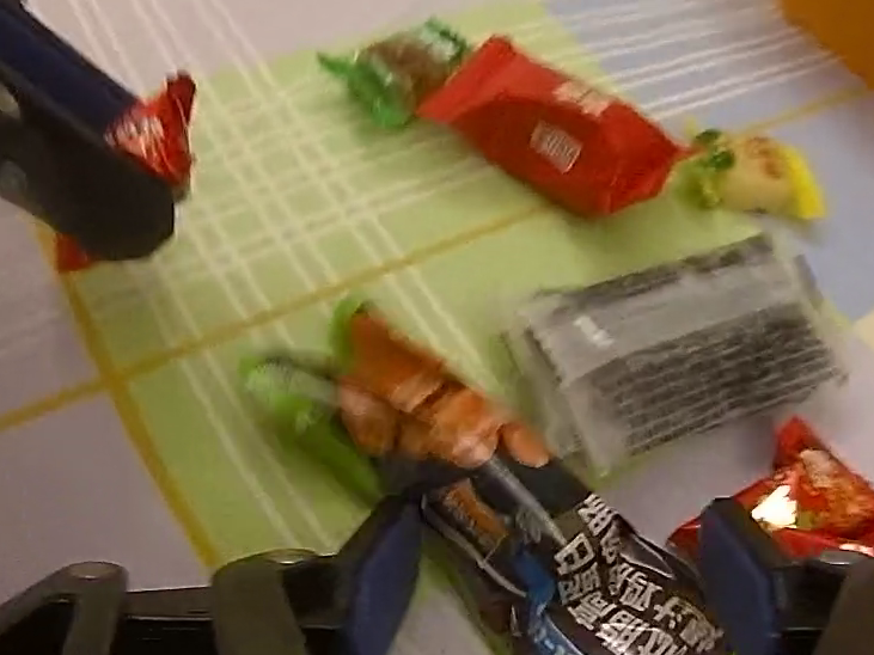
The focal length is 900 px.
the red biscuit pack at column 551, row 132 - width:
29 mm.
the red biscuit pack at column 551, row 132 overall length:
59 mm.
